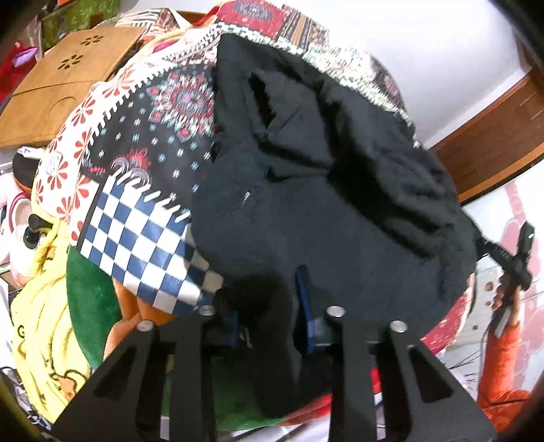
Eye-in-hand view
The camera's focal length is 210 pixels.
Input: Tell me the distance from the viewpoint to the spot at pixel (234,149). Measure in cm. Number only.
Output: 18.1
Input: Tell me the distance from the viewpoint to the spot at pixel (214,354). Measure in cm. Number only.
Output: 6.4
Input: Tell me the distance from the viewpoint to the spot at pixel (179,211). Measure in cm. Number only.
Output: 15.9
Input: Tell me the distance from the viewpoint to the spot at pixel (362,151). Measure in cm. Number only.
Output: 18.4
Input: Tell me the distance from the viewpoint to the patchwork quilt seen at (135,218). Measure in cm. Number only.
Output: 13.8
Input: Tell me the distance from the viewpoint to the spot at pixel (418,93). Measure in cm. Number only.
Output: 123.4
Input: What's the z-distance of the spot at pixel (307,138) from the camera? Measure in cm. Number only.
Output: 20.4
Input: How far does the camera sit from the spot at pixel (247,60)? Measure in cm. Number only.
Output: 21.7
